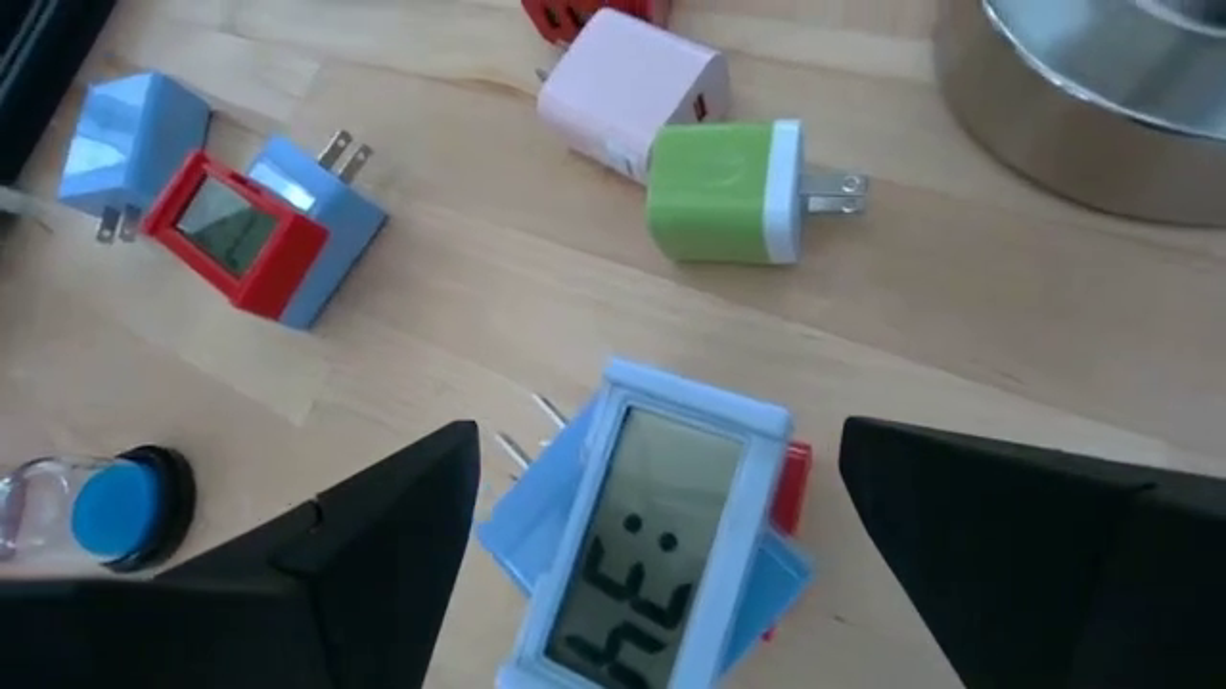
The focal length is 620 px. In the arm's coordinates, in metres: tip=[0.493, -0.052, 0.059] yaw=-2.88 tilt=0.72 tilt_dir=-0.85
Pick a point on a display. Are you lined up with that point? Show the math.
Display: at (648, 536)
Where the gripper would land, going straight down: (672, 449)
Gap right in the picture ≈ -0.005 m
Gap up in the picture ≈ -0.015 m
Picture right, in the arm's axes = (cos(yaw), sin(yaw)) = (cos(-2.88), sin(-2.88)) = (-0.966, -0.259)
Picture up, in the arm's axes = (-sin(yaw), cos(yaw)) = (0.259, -0.966)
Move = gap right * picture right + gap up * picture up = -0.005 * (-0.966, -0.259) + (-0.015) * (0.259, -0.966) = (0.001, 0.016) m
Target = tip + move = (0.493, -0.052) + (0.001, 0.016) = (0.494, -0.036) m
Length of the move = sqrt(0.001^2 + 0.016^2) = 0.016 m
Lined up (within 0.02 m)? 0.016 < 0.02, so yes
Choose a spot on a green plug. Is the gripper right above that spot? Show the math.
Green plug: at (734, 192)
Where the gripper would land, going straight down: (672, 449)
Gap right in the picture ≈ 0.008 m
Gap up in the picture ≈ 0.067 m
Picture right, in the arm's axes = (cos(yaw), sin(yaw)) = (cos(-2.88), sin(-2.88)) = (-0.966, -0.259)
Picture up, in the arm's axes = (-sin(yaw), cos(yaw)) = (0.259, -0.966)
Move = gap right * picture right + gap up * picture up = 0.008 * (-0.966, -0.259) + 0.067 * (0.259, -0.966) = (0.010, -0.067) m
Target = tip + move = (0.493, -0.052) + (0.010, -0.067) = (0.503, -0.119) m
Length of the move = sqrt(0.010^2 + (-0.067)^2) = 0.068 m
Lined up (within 0.02 m)? 0.068 >= 0.02, so no
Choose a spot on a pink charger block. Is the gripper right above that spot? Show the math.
Pink charger block: at (636, 79)
Where the gripper would land, going straight down: (672, 449)
Gap right in the picture ≈ -0.020 m
Gap up in the picture ≈ 0.112 m
Picture right, in the arm's axes = (cos(yaw), sin(yaw)) = (cos(-2.88), sin(-2.88)) = (-0.966, -0.259)
Picture up, in the arm's axes = (-sin(yaw), cos(yaw)) = (0.259, -0.966)
Move = gap right * picture right + gap up * picture up = -0.020 * (-0.966, -0.259) + 0.112 * (0.259, -0.966) = (0.048, -0.103) m
Target = tip + move = (0.493, -0.052) + (0.048, -0.103) = (0.541, -0.155) m
Length of the move = sqrt(0.048^2 + (-0.103)^2) = 0.114 m
Lined up (within 0.02 m)? 0.114 >= 0.02, so no
